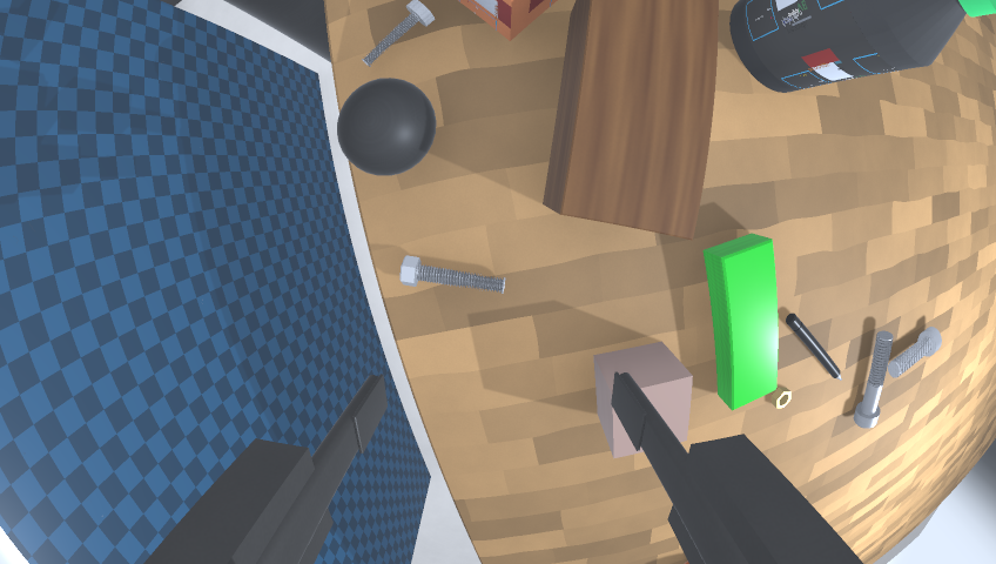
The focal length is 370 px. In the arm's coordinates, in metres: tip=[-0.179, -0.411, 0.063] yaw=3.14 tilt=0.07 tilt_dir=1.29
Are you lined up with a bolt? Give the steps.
Bolt: at (444, 275)
Where the gripper would land: (501, 321)
Gap right in the picture ≈ -0.026 m
Gap up in the picture ≈ 0.026 m
Picture right, in the arm's axes = (cos(yaw), sin(yaw)) = (cos(3.14), sin(3.14)) = (-1.000, 0.002)
Picture up, in the arm's axes = (-sin(yaw), cos(yaw)) = (-0.002, -1.000)
Move = gap right * picture right + gap up * picture up = -0.026 * (-1.000, 0.002) + 0.026 * (-0.002, -1.000) = (0.026, -0.026) m
New position = tip + move = (-0.179, -0.411) + (0.026, -0.026) = (-0.153, -0.437) m
Length of the move = sqrt(0.026^2 + (-0.026)^2) = 0.037 m
Lined up (within 0.02 m)? 0.037 >= 0.02, so no
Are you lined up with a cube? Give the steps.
Cube: at (654, 382)
Where the gripper would land: (501, 321)
Gap right in the picture ≈ 0.068 m
Gap up in the picture ≈ -0.016 m
Picture right, in the arm's axes = (cos(yaw), sin(yaw)) = (cos(3.14), sin(3.14)) = (-1.000, 0.002)
Picture up, in the arm's axes = (-sin(yaw), cos(yaw)) = (-0.002, -1.000)
Move = gap right * picture right + gap up * picture up = 0.068 * (-1.000, 0.002) + (-0.016) * (-0.002, -1.000) = (-0.068, 0.016) m
New position = tip + move = (-0.179, -0.411) + (-0.068, 0.016) = (-0.247, -0.395) m
Length of the move = sqrt((-0.068)^2 + 0.016^2) = 0.070 m
Lined up (within 0.02 m)? 0.070 >= 0.02, so no
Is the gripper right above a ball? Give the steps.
Ball: at (387, 126)
Where the gripper would land: (501, 321)
Gap right in the picture ≈ -0.040 m
Gap up in the picture ≈ 0.090 m
Picture right, in the arm's axes = (cos(yaw), sin(yaw)) = (cos(3.14), sin(3.14)) = (-1.000, 0.002)
Picture up, in the arm's axes = (-sin(yaw), cos(yaw)) = (-0.002, -1.000)
Move = gap right * picture right + gap up * picture up = -0.040 * (-1.000, 0.002) + 0.090 * (-0.002, -1.000) = (0.040, -0.090) m
New position = tip + move = (-0.179, -0.411) + (0.040, -0.090) = (-0.139, -0.501) m
Length of the move = sqrt(0.040^2 + (-0.090)^2) = 0.098 m
Lined up (within 0.02 m)? 0.098 >= 0.02, so no
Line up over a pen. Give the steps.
Pen: at (813, 344)
Where the gripper would land: (501, 321)
Gap right in the picture ≈ 0.200 m
Gap up in the picture ≈ -0.020 m
Picture right, in the arm's axes = (cos(yaw), sin(yaw)) = (cos(3.14), sin(3.14)) = (-1.000, 0.002)
Picture up, in the arm's axes = (-sin(yaw), cos(yaw)) = (-0.002, -1.000)
Move = gap right * picture right + gap up * picture up = 0.200 * (-1.000, 0.002) + (-0.020) * (-0.002, -1.000) = (-0.200, 0.020) m
New position = tip + move = (-0.179, -0.411) + (-0.200, 0.020) = (-0.379, -0.391) m
Length of the move = sqrt((-0.200)^2 + 0.020^2) = 0.201 m
Lined up to begin with (within 0.02 m)? 0.201 >= 0.02, so no
